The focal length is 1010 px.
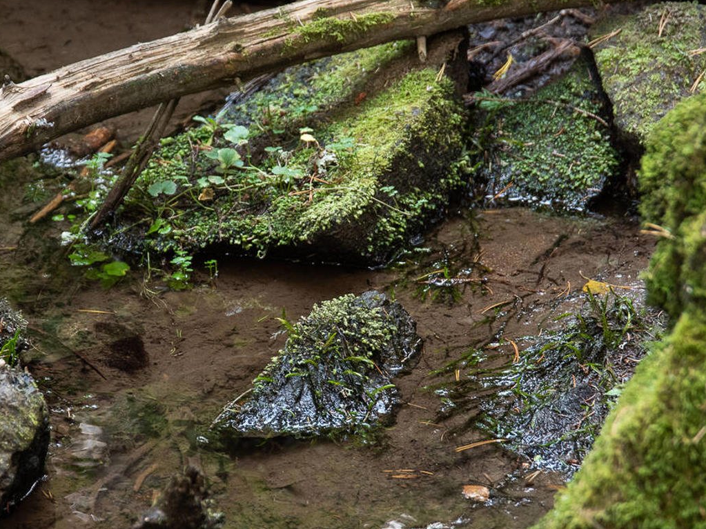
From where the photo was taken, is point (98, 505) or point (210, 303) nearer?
point (98, 505)

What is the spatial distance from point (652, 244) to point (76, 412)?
2.85 m

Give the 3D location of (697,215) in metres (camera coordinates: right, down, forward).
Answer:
(0.88, -0.12, 2.69)

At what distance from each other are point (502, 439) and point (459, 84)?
9.12 ft

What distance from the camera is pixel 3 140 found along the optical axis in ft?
15.6

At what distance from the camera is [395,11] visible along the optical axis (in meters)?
5.68

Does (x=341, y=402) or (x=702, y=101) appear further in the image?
(x=341, y=402)

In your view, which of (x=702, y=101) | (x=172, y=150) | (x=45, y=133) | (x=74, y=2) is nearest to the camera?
(x=702, y=101)

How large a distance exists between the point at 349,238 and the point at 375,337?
2.79 feet

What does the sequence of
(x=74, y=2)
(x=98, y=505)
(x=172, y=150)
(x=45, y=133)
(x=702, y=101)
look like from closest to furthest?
(x=702, y=101) < (x=98, y=505) < (x=45, y=133) < (x=172, y=150) < (x=74, y=2)

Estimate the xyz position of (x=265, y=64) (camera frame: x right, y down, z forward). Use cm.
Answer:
(-48, -107, 546)

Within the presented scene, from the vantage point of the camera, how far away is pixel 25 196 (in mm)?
5682

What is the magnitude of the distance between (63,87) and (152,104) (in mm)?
474

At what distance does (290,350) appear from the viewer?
4.30 meters

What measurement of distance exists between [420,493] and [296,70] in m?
3.31

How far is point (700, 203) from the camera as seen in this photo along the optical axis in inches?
106

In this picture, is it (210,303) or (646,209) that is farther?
(210,303)

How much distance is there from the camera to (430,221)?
551 cm

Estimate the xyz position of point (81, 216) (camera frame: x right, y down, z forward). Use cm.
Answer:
(-151, -27, 550)

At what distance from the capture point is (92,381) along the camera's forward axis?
4330 millimetres

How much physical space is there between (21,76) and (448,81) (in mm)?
2780

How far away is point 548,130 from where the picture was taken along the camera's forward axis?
19.5ft

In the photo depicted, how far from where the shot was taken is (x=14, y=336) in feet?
14.4
